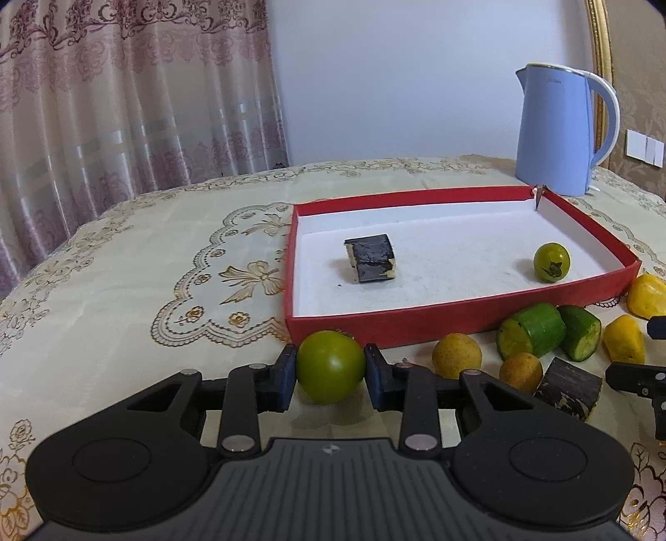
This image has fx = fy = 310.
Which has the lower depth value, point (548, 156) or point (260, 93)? Point (548, 156)
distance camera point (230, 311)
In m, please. 0.237 m
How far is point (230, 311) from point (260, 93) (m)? 1.218 m
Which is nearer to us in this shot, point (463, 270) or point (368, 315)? Point (368, 315)
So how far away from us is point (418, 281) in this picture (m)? 0.242 m
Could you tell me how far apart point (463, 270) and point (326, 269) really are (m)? 0.118 m
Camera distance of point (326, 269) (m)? 0.270 m
